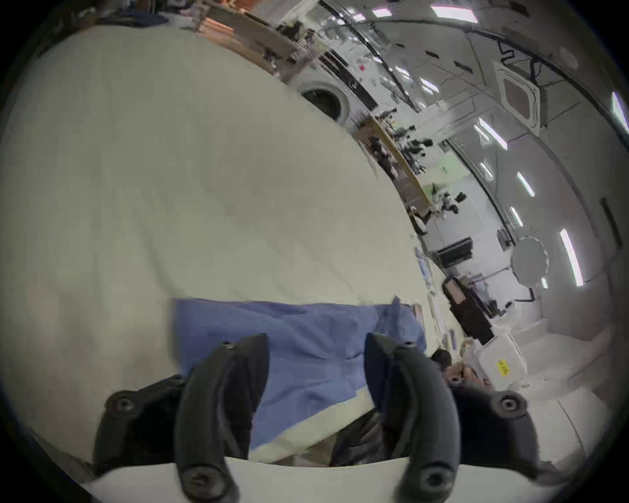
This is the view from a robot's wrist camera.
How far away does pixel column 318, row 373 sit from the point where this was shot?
0.197 m
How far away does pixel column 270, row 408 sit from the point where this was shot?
0.140 m
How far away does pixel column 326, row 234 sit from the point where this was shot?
0.335 m
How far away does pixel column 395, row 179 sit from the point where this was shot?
4.343 m
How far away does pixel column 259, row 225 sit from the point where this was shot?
0.233 m
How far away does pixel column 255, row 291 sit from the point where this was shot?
0.193 m
